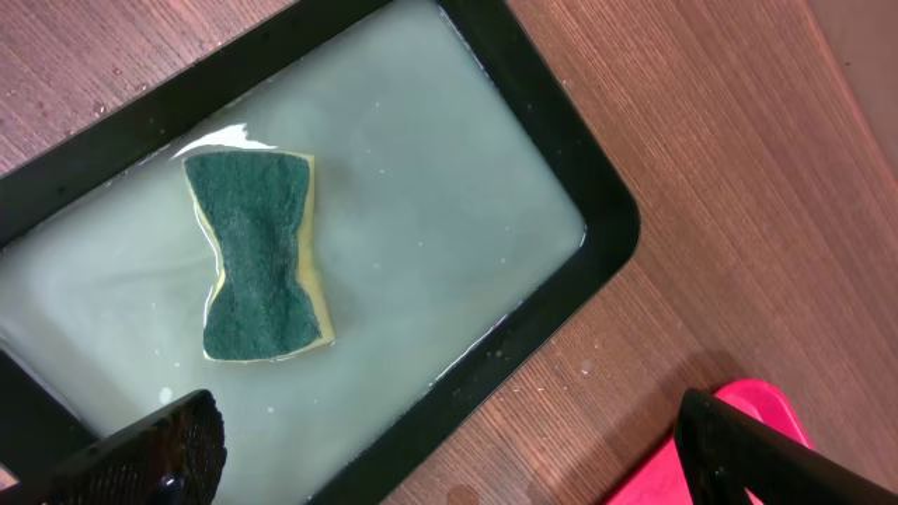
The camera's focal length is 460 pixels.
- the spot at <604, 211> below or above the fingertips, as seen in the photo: Above.
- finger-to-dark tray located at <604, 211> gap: 19 centimetres.
